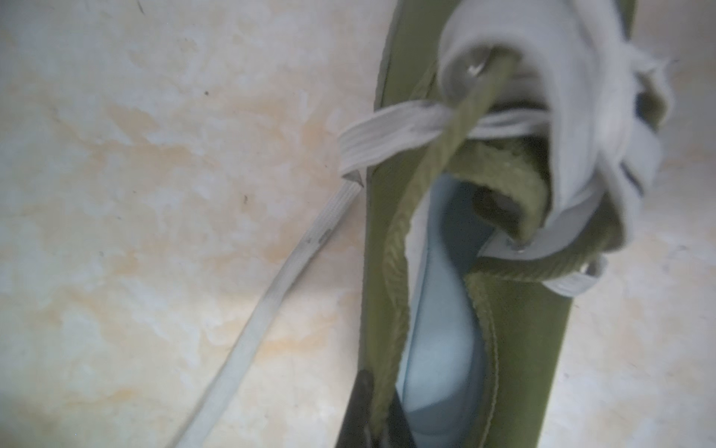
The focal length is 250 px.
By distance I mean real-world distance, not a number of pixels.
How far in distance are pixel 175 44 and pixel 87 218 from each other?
0.100 meters

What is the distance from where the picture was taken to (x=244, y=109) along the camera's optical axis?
132 millimetres

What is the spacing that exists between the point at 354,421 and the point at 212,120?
0.145 meters

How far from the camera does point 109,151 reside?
134 mm

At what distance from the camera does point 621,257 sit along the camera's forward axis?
13.6 centimetres

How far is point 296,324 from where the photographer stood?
140mm

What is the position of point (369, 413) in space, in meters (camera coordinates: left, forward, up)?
(-0.001, 0.070, -0.047)

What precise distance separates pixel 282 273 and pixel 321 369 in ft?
0.182

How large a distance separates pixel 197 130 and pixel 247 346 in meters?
0.113

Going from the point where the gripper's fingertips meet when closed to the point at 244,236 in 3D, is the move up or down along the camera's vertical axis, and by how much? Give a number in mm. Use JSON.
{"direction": "up", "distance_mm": 49}

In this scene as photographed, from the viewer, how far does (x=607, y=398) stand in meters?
0.142

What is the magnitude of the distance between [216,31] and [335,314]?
15.3 cm

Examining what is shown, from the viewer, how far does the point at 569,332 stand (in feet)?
0.457

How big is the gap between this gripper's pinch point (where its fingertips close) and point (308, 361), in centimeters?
5.9

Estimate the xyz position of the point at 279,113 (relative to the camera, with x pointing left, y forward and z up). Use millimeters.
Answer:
(45, 132, 60)

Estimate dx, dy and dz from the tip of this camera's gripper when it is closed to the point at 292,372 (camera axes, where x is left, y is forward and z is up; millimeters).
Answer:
(41, 46, -22)

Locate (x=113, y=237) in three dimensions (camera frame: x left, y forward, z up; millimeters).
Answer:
(138, 137, -1)

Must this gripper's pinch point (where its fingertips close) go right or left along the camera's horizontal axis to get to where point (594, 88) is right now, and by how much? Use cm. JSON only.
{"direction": "right", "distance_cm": 5.4}

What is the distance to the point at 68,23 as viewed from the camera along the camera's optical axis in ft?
0.425

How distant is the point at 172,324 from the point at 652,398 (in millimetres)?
274

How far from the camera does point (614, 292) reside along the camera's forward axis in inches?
5.41

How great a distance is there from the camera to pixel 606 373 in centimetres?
14.1
